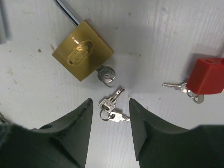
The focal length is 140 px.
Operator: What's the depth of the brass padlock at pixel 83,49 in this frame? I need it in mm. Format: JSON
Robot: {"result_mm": 124}
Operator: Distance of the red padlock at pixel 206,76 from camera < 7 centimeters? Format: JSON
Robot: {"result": false}
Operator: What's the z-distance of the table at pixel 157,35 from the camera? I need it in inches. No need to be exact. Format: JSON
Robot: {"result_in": 5}
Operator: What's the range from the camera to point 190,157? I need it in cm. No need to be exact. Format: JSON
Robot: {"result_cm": 4}
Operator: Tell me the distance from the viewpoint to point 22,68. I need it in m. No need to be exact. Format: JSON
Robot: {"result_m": 0.16}
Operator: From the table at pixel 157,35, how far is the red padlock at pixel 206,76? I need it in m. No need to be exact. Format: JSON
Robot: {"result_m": 0.06}
